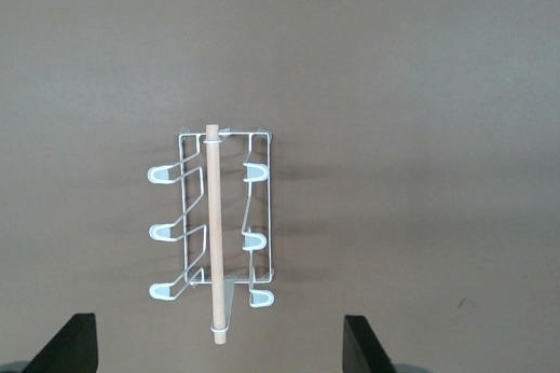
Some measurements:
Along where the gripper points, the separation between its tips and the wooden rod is 28.6 cm.
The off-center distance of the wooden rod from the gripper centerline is 2.5 cm left.
